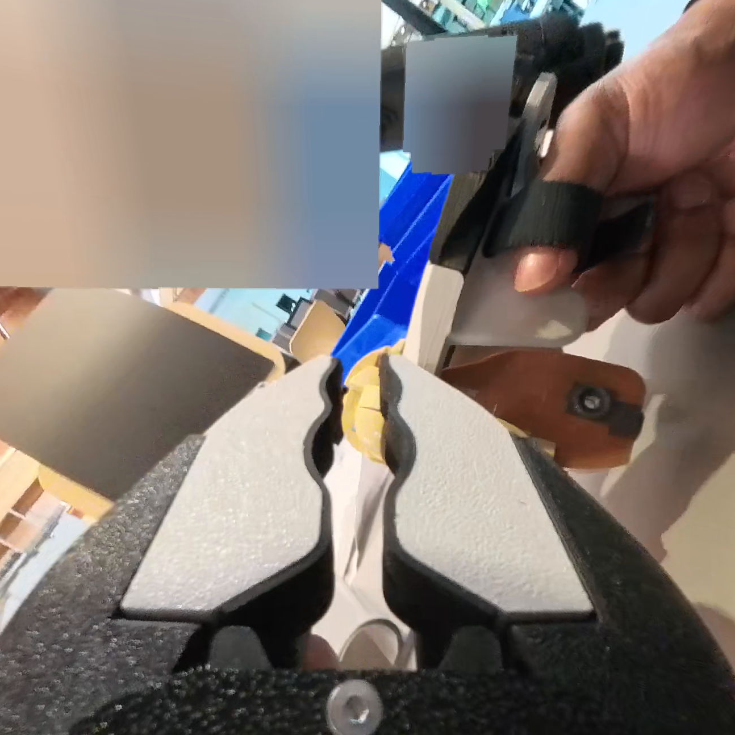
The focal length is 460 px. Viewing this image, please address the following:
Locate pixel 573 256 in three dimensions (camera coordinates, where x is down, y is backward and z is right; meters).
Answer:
(-0.036, -0.156, 0.069)

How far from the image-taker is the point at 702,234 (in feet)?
0.550

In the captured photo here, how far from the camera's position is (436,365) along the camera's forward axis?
0.169 m

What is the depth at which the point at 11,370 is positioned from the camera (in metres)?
0.711

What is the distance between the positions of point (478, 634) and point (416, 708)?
0.55 inches

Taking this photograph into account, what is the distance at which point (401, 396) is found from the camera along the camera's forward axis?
0.108m

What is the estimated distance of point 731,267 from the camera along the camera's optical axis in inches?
6.65

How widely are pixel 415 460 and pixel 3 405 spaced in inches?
31.98

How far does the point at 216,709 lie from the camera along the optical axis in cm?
4.6

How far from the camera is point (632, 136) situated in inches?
6.50

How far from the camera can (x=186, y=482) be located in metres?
0.081

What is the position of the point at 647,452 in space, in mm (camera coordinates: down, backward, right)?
(37, -189, 117)

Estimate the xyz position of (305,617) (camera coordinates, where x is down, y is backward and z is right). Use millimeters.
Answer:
(41, -71, -10)

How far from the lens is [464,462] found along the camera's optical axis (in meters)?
0.087
